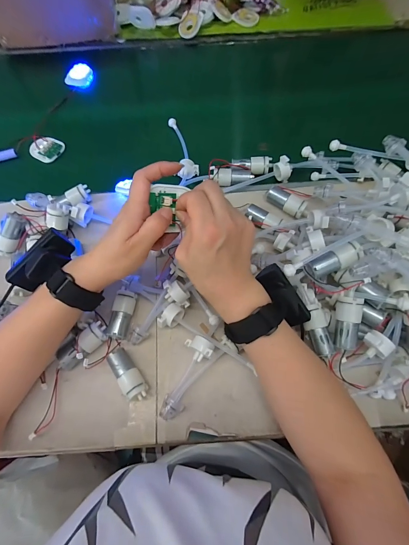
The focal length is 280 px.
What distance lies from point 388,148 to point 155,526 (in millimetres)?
492

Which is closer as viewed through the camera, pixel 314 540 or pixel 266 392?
pixel 314 540

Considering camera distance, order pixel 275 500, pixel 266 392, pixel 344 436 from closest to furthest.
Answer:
pixel 275 500
pixel 344 436
pixel 266 392

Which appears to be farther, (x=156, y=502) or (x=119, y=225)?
(x=119, y=225)

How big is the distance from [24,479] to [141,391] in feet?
1.22

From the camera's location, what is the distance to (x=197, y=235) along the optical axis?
0.24 meters

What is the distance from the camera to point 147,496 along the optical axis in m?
0.22

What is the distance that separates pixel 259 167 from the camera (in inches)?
17.33

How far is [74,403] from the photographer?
0.33 meters

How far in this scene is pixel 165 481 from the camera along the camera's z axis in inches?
9.13

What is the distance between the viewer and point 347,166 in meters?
0.42

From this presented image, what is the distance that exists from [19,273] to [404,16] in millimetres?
919

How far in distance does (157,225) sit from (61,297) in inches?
4.61

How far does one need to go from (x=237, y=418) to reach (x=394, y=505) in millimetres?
150

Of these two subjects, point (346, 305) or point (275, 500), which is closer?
point (275, 500)

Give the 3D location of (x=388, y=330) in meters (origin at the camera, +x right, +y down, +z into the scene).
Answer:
(0.205, 0.065, 0.310)

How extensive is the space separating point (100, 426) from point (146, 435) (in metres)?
0.05

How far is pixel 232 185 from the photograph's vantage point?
1.427ft

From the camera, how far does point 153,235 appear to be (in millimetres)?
268

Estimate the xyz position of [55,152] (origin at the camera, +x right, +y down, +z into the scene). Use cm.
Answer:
(-25.9, -20.9, 48.5)

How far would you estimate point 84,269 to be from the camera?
0.912 feet

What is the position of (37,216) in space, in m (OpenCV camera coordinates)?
(-0.245, -0.083, 0.406)

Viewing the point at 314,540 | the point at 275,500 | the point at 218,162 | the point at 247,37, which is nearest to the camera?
the point at 314,540
